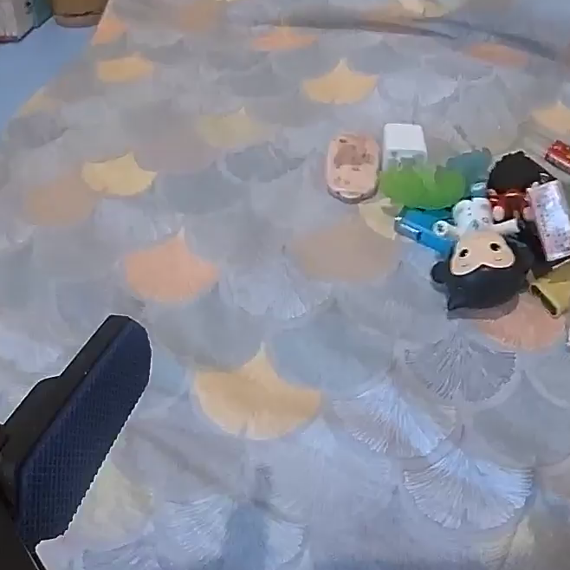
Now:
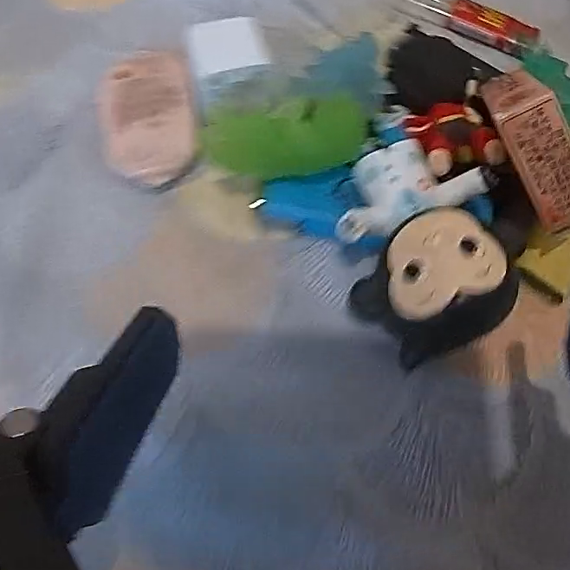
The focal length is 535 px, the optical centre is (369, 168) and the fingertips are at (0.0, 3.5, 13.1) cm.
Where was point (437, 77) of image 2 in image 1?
[517, 177]
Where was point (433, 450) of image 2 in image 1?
[451, 362]
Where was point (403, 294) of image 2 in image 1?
[455, 263]
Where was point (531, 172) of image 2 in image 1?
[541, 223]
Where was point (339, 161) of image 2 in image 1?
[446, 205]
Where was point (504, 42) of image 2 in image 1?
out of view
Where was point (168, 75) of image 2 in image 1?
[369, 148]
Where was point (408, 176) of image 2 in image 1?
[477, 214]
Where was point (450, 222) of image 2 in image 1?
[490, 235]
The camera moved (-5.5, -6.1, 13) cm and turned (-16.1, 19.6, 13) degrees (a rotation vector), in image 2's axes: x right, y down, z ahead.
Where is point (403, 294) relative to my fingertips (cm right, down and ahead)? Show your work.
In image 1: (455, 263)
Lens distortion: small
With the camera's turn undone = (455, 263) rotated by (16.1, -19.6, -13) degrees = (272, 111)
Disparity in y = 111 - 294 = -183 px
Pixels from centre = 111 - 168 = -57 px
Depth = (focal length × move down - pixels from centre × move ahead) / disparity = (535 × (-6.1) - (-57) × 13) / (-183) = (-3263.5 - (-741)) / (-183) = -2522.5 / (-183) = 13.8 cm
Right of the camera = (x - centre x) × depth / focal length = (403 - 369) × 13.8 / 535 = 0.9 cm
Down from the camera = (y - centre y) × depth / focal length = (294 - 168) × 13.8 / 535 = 3.3 cm
Offset = (right, down, depth) - fingertips = (0.9, 3.3, 13.8) - (0.0, 3.5, 13.1) = (0.9, -0.2, 0.7) cm
Would closing now pinch that exact spot? maybe
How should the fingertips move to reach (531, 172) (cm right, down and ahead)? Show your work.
In image 1: (541, 223)
Lens distortion: small
With the camera's turn undone = (541, 223) rotated by (16.1, -19.6, -13) degrees = (345, 54)
Disparity in x = 345 - 531 = -186 px
Pixels from centre = 345 - 369 = -24 px
Depth = (focal length × move right - pixels from centre × move ahead) / disparity = (535 × (-5.5) - (-24) × 13) / (-186) = (-2942.5 - (-312)) / (-186) = -2630.5 / (-186) = 14.1 cm
Right of the camera = (x - centre x) × depth / focal length = (531 - 369) × 14.1 / 535 = 4.3 cm
Down from the camera = (y - centre y) × depth / focal length = (172 - 168) × 14.1 / 535 = 0.1 cm
Offset = (right, down, depth) - fingertips = (4.3, 0.1, 14.1) - (0.0, 3.5, 13.1) = (4.3, -3.4, 1.0) cm
Would closing now pinch that exact spot? no
